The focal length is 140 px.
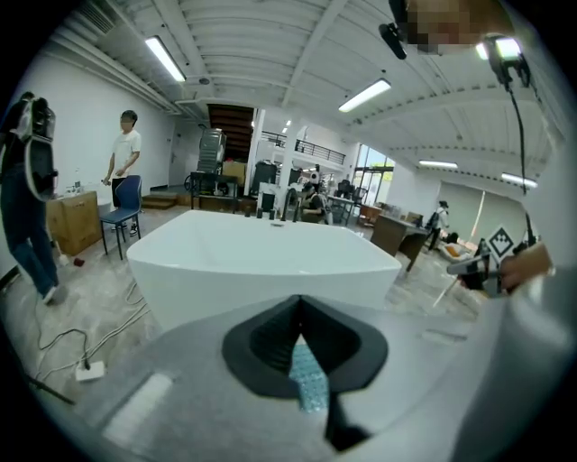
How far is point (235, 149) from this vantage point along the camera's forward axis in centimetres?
479.3

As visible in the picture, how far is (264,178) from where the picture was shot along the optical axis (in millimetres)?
4032

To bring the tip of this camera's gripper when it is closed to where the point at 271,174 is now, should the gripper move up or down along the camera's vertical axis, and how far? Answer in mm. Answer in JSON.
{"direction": "up", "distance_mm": 1772}

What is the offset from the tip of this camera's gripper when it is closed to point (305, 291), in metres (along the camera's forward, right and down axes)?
(0.558, 0.050, 0.269)

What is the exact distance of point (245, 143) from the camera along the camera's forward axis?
15.271 ft

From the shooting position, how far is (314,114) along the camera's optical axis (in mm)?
3387

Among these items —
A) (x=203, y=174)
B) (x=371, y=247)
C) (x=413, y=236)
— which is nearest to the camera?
(x=371, y=247)

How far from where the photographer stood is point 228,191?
400.5 cm

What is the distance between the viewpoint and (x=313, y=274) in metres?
0.641

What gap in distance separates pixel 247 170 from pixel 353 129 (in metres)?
3.667

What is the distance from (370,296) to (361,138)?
5.163 m

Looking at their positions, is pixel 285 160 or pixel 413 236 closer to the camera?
pixel 413 236

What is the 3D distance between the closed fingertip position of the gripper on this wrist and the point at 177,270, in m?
0.633

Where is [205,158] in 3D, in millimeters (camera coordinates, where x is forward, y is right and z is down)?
(3342, -2635, -2123)

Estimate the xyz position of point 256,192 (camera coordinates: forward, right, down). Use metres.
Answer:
(4.178, -1.197, -1.190)

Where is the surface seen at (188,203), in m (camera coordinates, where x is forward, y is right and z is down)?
(3.418, -3.122, -0.784)

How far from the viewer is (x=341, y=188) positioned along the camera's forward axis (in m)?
5.477

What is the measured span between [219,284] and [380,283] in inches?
40.52

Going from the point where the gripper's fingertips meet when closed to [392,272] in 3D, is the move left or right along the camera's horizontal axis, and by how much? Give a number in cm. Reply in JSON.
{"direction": "right", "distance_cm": 71.4}

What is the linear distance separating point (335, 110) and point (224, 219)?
4221 millimetres

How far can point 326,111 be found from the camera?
10.482ft

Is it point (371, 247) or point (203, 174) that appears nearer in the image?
point (371, 247)

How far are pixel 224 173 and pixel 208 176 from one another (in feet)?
2.123

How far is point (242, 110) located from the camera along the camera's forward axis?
341.0cm

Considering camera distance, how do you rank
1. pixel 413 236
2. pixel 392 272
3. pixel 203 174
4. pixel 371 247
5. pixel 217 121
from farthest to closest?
1. pixel 217 121
2. pixel 203 174
3. pixel 413 236
4. pixel 371 247
5. pixel 392 272

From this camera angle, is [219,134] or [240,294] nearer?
[240,294]

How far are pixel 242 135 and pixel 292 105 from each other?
7.186ft
